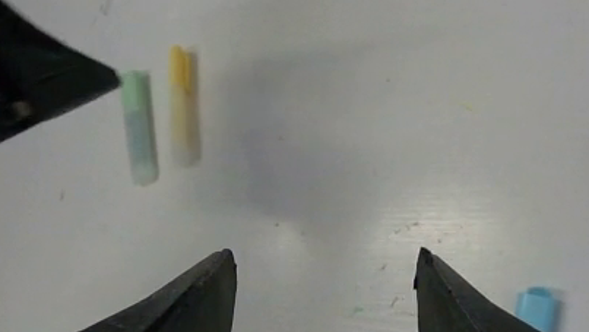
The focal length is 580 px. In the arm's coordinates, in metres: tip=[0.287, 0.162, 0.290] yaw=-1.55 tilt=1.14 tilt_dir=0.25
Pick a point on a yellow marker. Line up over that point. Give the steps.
Yellow marker: at (183, 85)
Going straight down, the gripper lands at: (523, 300)
Error right in the image ≈ -0.304 m
Error up in the image ≈ 0.208 m
Image right, in the arm's axes = (cos(yaw), sin(yaw)) = (cos(-1.55), sin(-1.55)) = (0.021, -1.000)
Image up, in the arm's axes = (-sin(yaw), cos(yaw)) = (1.000, 0.021)
Move = error right × image right + error up × image up = -0.304 × (0.021, -1.000) + 0.208 × (1.000, 0.021) = (0.202, 0.308) m
New position = tip + move = (0.287, 0.162) + (0.202, 0.308) = (0.489, 0.470) m
Distance to move = √(0.202² + 0.308²) = 0.368 m
Already lined up (within 0.02 m)? 0.368 ≥ 0.02, so no
